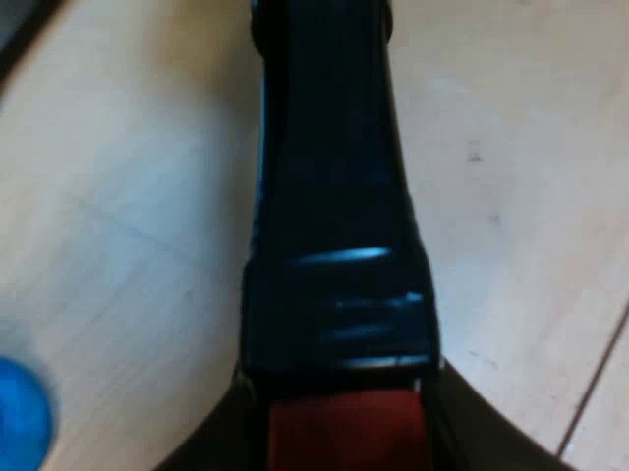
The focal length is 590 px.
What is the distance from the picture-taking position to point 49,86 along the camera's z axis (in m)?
0.24

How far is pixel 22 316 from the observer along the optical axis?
0.714ft

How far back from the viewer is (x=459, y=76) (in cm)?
25.4

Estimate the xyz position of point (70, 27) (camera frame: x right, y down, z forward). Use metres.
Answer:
(-0.103, -0.091, 0.245)

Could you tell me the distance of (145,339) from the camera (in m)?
0.22

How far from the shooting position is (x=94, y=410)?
21.2 cm

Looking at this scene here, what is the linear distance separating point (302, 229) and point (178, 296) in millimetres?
156

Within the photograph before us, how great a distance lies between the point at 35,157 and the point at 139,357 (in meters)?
0.09

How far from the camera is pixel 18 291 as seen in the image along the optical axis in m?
0.22

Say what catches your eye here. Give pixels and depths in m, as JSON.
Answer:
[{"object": "tamper", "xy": [20, 412], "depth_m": 0.195}]

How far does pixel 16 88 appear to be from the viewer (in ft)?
0.78

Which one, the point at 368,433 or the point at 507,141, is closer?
the point at 368,433

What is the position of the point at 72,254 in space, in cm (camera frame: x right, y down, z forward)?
(-9.3, 0.2, 22.4)

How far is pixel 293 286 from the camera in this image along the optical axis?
74mm

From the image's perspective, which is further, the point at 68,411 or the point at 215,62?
the point at 215,62

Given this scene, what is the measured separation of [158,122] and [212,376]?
0.10 meters

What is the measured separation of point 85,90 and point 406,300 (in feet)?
0.68
